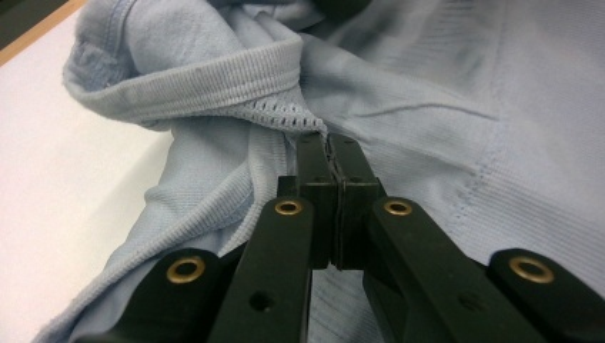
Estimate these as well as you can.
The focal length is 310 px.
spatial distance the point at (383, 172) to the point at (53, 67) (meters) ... 0.298
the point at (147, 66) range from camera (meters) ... 0.103
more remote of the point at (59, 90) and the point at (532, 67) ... point at (59, 90)
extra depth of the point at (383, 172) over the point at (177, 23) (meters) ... 0.035
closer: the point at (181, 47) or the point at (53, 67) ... point at (181, 47)
